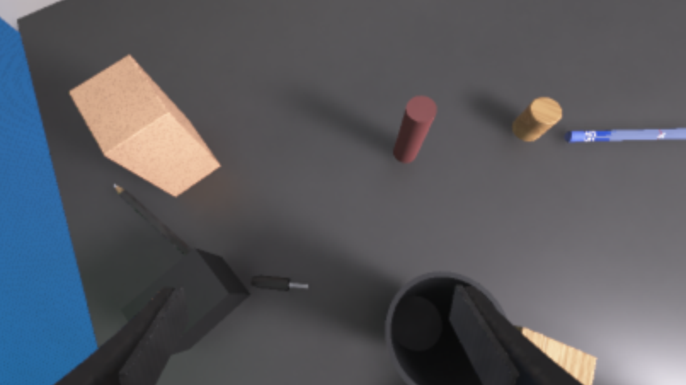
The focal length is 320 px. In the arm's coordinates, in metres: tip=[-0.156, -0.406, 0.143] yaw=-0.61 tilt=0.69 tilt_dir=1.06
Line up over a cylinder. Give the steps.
Cylinder: at (414, 128)
Spot straight below the gripper: (338, 299)
Offset right in the picture ≈ 0.064 m
Offset up in the picture ≈ 0.127 m
Picture right, in the arm's axes = (cos(yaw), sin(yaw)) = (cos(-0.61), sin(-0.61)) = (0.820, -0.573)
Picture up, in the arm's axes = (-sin(yaw), cos(yaw)) = (0.573, 0.820)
Move = offset right · picture right + offset up · picture up = 0.064 · (0.820, -0.573) + 0.127 · (0.573, 0.820) = (0.125, 0.067) m
Goal = tip + move = (-0.156, -0.406) + (0.125, 0.067) = (-0.031, -0.339) m
Length of the move = √(0.125² + 0.067²) = 0.142 m
Lined up before moving (within 0.02 m)? 0.142 ≥ 0.02, so no
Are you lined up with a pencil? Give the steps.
Pencil: at (640, 135)
Spot straight below the gripper: (338, 299)
Offset right in the picture ≈ 0.279 m
Offset up in the picture ≈ 0.142 m
Picture right, in the arm's axes = (cos(yaw), sin(yaw)) = (cos(-0.61), sin(-0.61)) = (0.820, -0.573)
Picture up, in the arm's axes = (-sin(yaw), cos(yaw)) = (0.573, 0.820)
Move = offset right · picture right + offset up · picture up = 0.279 · (0.820, -0.573) + 0.142 · (0.573, 0.820) = (0.310, -0.043) m
Goal = tip + move = (-0.156, -0.406) + (0.310, -0.043) = (0.154, -0.449) m
Length of the move = √(0.310² + (-0.043)²) = 0.313 m
Lined up (within 0.02 m)? 0.313 ≥ 0.02, so no
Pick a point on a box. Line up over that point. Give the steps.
Box: at (143, 128)
Spot straight below the gripper: (338, 299)
Offset right in the picture ≈ -0.134 m
Offset up in the picture ≈ 0.119 m
Picture right, in the arm's axes = (cos(yaw), sin(yaw)) = (cos(-0.61), sin(-0.61)) = (0.820, -0.573)
Picture up, in the arm's axes = (-sin(yaw), cos(yaw)) = (0.573, 0.820)
Move = offset right · picture right + offset up · picture up = -0.134 · (0.820, -0.573) + 0.119 · (0.573, 0.820) = (-0.042, 0.174) m
Goal = tip + move = (-0.156, -0.406) + (-0.042, 0.174) = (-0.198, -0.232) m
Length of the move = √((-0.042)² + 0.174²) = 0.179 m
Lined up before moving (within 0.02 m)? 0.179 ≥ 0.02, so no
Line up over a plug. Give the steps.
Plug: at (274, 283)
Spot straight below the gripper: (338, 299)
Offset right in the picture ≈ -0.054 m
Offset up in the picture ≈ 0.013 m
Picture right, in the arm's axes = (cos(yaw), sin(yaw)) = (cos(-0.61), sin(-0.61)) = (0.820, -0.573)
Picture up, in the arm's axes = (-sin(yaw), cos(yaw)) = (0.573, 0.820)
Move = offset right · picture right + offset up · picture up = -0.054 · (0.820, -0.573) + 0.013 · (0.573, 0.820) = (-0.037, 0.042) m
Goal = tip + move = (-0.156, -0.406) + (-0.037, 0.042) = (-0.193, -0.364) m
Length of the move = √((-0.037)² + 0.042²) = 0.056 m
Lined up before moving (within 0.02 m)? 0.056 ≥ 0.02, so no
